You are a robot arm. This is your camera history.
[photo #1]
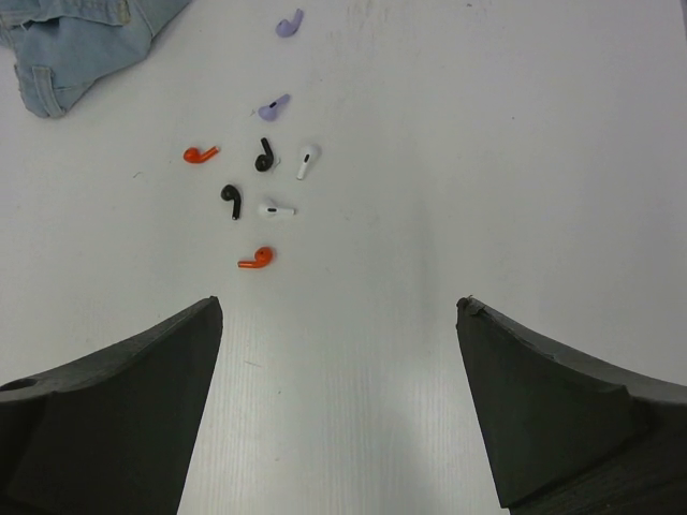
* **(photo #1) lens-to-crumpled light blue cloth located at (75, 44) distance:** 37.4cm.
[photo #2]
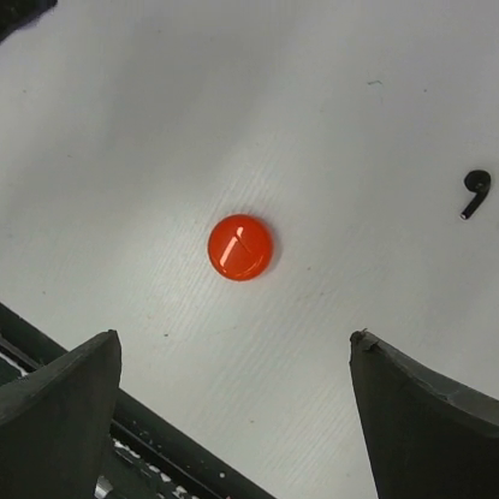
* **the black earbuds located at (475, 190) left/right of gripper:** Right.
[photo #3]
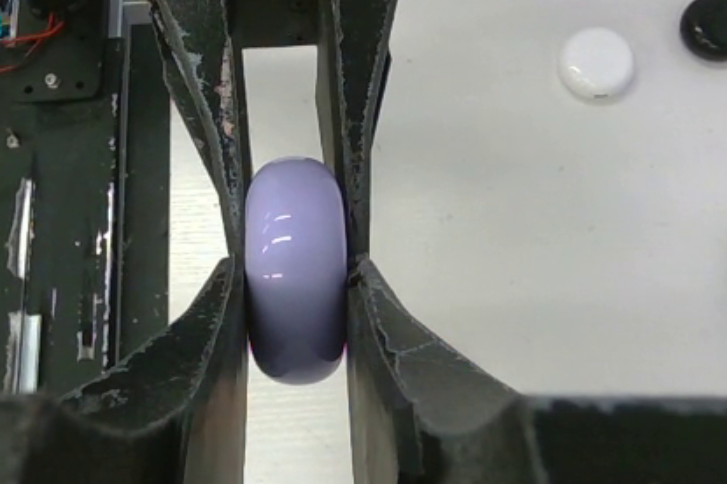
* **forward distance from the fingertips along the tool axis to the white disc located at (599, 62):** 27.3cm.
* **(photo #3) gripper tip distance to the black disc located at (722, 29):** 42.7cm.
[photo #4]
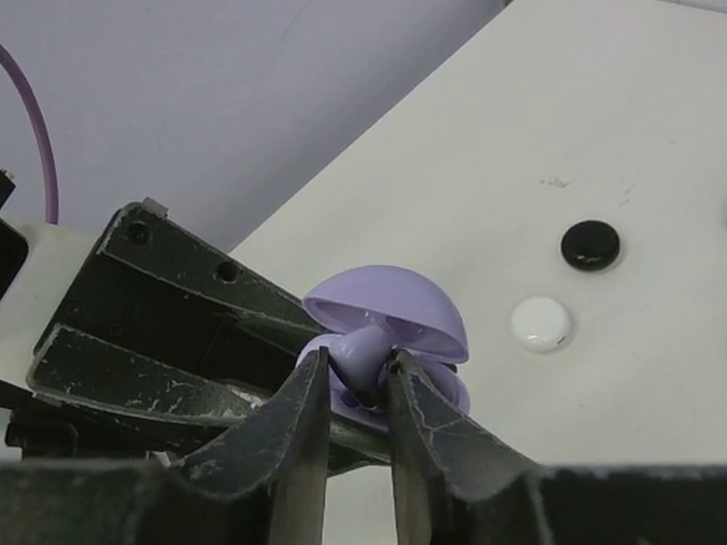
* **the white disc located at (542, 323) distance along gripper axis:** 20.1cm.
